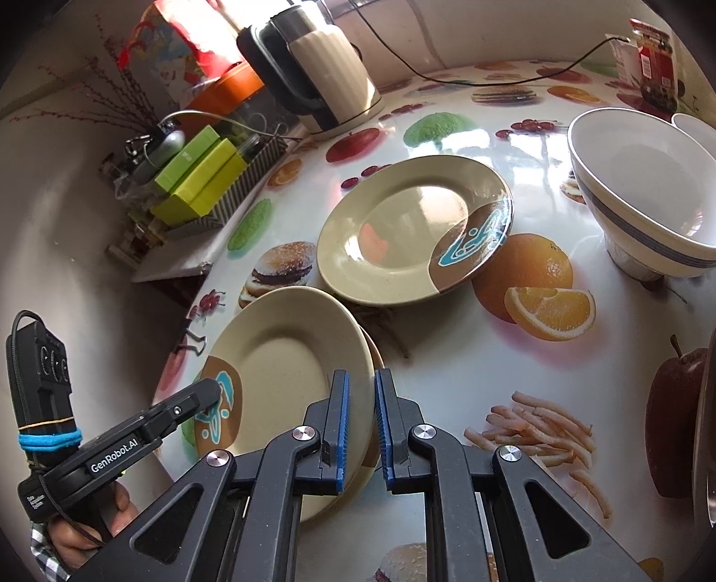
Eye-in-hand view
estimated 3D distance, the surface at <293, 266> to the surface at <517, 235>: 7.4 in
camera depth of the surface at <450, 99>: 12.3 in
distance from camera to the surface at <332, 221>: 9.0 in
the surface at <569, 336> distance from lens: 4.4 in
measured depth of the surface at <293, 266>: 9.9 in
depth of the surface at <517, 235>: 6.2 in
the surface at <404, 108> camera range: 14.0 in
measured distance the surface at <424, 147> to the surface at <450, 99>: 5.6 in
